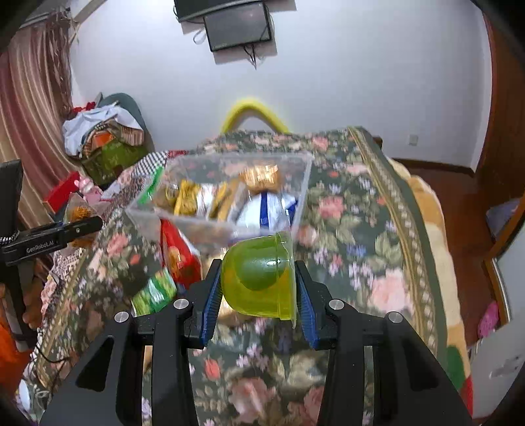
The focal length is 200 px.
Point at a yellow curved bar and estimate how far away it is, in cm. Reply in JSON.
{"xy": [253, 106], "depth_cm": 123.7}
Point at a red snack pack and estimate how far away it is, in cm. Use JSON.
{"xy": [178, 256], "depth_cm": 18.7}
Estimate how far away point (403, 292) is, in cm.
17.2
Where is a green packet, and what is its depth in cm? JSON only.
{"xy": [154, 291], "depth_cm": 18.7}
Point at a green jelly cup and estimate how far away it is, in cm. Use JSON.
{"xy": [259, 275], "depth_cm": 9.4}
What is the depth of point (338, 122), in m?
1.227
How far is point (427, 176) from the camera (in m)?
1.198
